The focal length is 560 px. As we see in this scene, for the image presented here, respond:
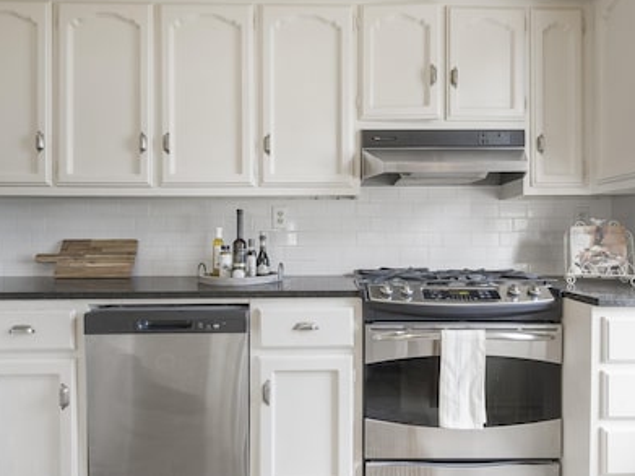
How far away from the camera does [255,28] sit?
2.54 m

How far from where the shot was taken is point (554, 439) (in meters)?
2.16

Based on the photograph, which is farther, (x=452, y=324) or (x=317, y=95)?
(x=317, y=95)

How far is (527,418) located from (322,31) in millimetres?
1857

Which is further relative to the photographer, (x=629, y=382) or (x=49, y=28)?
(x=49, y=28)

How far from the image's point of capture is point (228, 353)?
220cm

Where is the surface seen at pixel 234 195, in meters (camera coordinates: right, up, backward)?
(-0.37, 0.19, -2.56)

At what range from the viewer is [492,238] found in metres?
2.83

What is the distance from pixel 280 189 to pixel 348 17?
2.70ft

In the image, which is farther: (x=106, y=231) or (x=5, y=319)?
(x=106, y=231)

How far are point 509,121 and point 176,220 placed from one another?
5.52 feet

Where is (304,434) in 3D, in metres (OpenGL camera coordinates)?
(-0.05, -0.78, -2.21)

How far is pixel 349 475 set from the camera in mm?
2206

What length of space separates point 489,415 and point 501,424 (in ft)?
0.20

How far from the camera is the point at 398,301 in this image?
2163 mm

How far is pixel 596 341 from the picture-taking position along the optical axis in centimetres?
193

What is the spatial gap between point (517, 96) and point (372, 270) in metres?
1.05

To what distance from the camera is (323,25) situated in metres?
2.52

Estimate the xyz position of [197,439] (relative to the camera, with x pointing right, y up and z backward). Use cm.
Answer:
(-46, -78, -221)

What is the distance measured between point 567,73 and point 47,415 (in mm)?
2629

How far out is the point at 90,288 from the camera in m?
2.40
